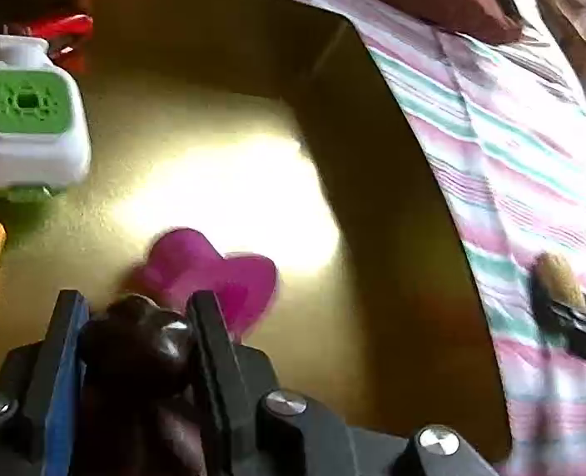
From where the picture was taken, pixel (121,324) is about 10 cm away.
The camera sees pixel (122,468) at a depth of 10 cm.
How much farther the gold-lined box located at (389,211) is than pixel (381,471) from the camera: 21 cm.
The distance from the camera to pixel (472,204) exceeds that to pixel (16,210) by 18 cm.
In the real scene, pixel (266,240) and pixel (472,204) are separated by 20 cm, point to point.
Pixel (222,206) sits 26 cm from the camera.
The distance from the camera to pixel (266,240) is 26 cm.
